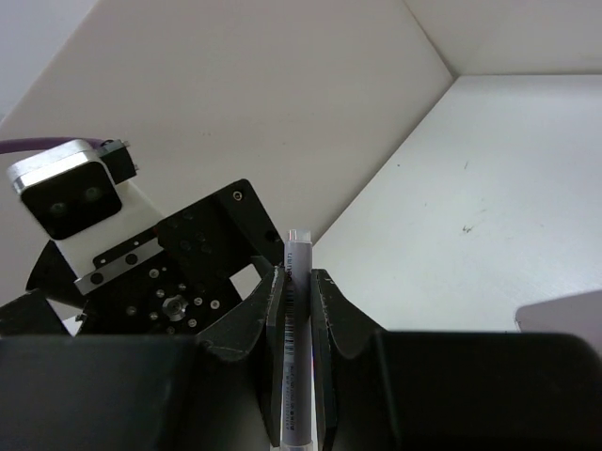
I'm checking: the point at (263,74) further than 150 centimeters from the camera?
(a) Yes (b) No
b
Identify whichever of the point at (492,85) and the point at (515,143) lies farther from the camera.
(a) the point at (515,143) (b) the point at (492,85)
b
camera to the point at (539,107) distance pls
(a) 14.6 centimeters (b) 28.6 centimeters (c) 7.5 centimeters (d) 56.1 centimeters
d
